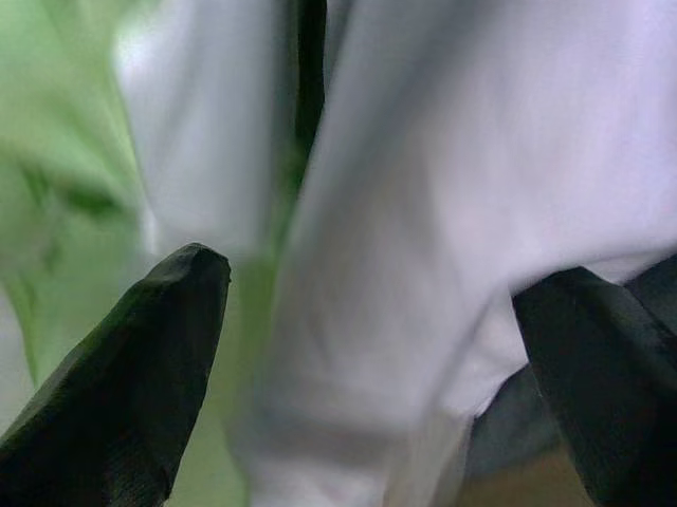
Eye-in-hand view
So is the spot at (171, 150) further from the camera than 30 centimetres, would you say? no
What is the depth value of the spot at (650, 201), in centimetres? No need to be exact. 7 centimetres
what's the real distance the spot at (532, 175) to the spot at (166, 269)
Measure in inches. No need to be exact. 3 inches
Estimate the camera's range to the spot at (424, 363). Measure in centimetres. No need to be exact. 9 centimetres
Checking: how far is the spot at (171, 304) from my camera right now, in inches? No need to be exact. 3 inches
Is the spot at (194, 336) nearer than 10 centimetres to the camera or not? yes
